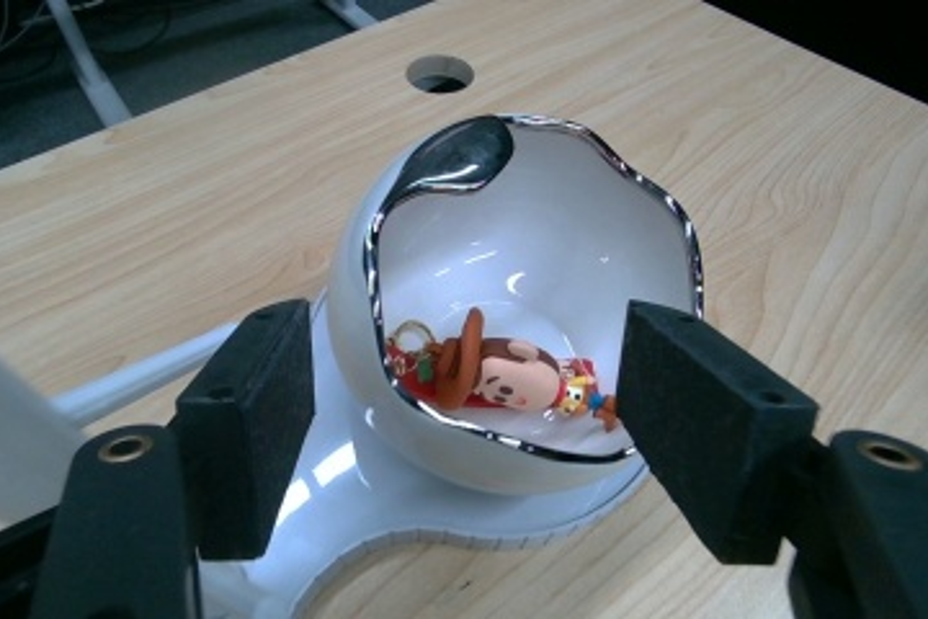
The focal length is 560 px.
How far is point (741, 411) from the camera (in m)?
0.07
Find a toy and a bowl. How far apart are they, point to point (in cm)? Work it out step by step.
Toy: at (467, 372), depth ≈ 19.4 cm
Bowl: at (514, 233), depth ≈ 24.0 cm
Offset across the image ≈ 6.0 cm
Depth offset = 24.0 - 19.4 = 4.6 cm
Straight-line distance = √(offset across the image² + depth offset²) = √(6.0² + 4.6²) = 7.6 cm
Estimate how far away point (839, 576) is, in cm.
6.0
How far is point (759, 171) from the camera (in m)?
0.35
